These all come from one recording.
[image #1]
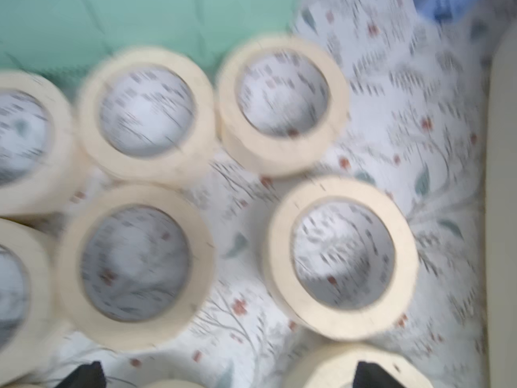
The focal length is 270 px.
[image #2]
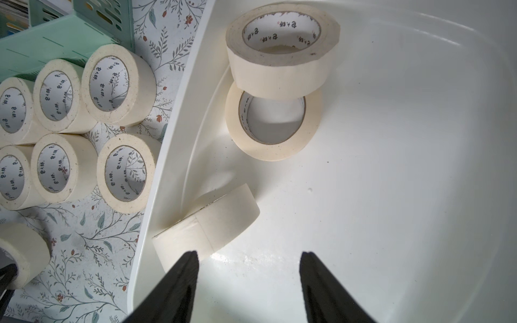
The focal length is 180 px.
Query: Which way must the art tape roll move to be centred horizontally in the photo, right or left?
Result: right
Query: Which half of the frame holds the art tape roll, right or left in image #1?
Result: left
